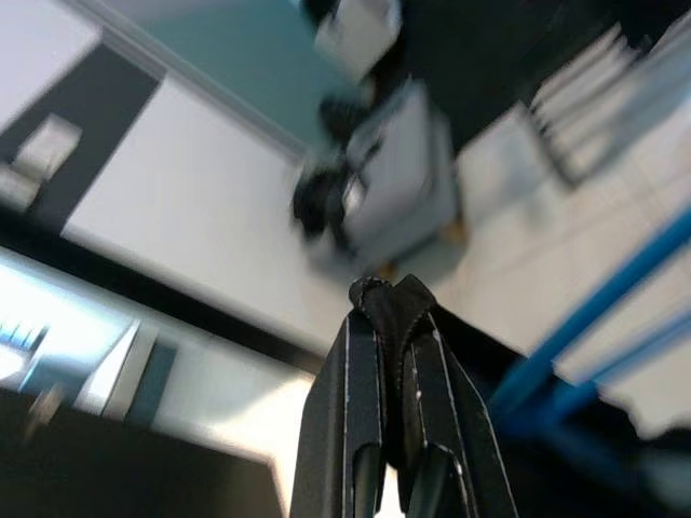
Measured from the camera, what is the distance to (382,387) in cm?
7.1

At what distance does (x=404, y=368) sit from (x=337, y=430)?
0.65 inches

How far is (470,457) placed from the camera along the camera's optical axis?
0.207 ft

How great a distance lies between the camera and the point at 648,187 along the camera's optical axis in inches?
39.68

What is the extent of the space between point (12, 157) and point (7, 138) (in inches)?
2.00

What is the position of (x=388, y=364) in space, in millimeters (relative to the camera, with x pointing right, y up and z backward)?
(7, -19, -76)

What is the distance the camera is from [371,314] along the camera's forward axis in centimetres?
8.5

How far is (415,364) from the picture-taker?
0.245 ft

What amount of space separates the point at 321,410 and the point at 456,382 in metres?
0.023

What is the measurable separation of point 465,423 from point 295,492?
0.101 feet

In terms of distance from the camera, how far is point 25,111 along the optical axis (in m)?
1.051

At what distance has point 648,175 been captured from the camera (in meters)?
1.021

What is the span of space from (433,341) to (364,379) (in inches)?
0.59

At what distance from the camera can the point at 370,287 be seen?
10.1 centimetres

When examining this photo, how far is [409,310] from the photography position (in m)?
0.086

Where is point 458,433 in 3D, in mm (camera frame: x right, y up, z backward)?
(16, -27, -66)

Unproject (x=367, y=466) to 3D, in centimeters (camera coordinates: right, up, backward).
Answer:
(0.2, -2.9, -6.0)
